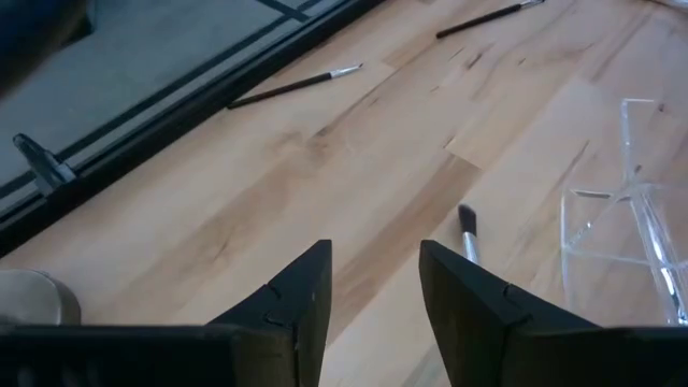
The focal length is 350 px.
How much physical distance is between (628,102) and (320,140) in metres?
0.268

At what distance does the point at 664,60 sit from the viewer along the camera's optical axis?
321mm

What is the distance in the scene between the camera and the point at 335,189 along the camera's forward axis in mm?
274

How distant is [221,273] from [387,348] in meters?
0.123

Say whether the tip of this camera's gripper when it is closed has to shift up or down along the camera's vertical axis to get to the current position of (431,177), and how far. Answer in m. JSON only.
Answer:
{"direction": "up", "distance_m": 0.034}

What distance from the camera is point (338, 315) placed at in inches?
8.65

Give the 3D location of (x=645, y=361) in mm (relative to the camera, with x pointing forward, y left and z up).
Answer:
(36, -31, -17)

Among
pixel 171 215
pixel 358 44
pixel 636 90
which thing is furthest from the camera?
pixel 358 44

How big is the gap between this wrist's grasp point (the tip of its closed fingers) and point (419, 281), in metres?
0.129

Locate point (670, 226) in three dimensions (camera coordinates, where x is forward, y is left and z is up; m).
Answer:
(0.233, -0.219, -0.020)

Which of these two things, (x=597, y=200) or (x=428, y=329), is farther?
(x=597, y=200)

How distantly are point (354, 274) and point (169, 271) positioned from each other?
0.132 m

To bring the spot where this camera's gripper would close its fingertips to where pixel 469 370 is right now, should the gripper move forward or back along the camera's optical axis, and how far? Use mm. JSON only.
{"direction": "back", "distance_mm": 35}

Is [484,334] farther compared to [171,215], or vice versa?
[171,215]

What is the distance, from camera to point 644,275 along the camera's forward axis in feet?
0.708

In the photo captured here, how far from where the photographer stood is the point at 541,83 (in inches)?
12.61

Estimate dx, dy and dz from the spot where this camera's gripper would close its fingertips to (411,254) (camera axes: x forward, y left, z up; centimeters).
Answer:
(12.9, -3.4, -2.0)

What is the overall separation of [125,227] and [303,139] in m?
0.160

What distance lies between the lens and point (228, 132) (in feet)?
1.051

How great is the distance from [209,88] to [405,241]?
0.239 meters

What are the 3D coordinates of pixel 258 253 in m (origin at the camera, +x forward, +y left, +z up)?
(0.249, 0.063, -0.040)

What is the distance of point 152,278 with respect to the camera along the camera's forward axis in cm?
24.5

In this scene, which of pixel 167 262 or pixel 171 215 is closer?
pixel 167 262

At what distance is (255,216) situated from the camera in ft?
0.875

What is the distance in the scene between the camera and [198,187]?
28.8cm

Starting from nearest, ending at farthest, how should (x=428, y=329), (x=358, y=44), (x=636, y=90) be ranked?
1. (x=428, y=329)
2. (x=636, y=90)
3. (x=358, y=44)

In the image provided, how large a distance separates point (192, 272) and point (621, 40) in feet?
1.470
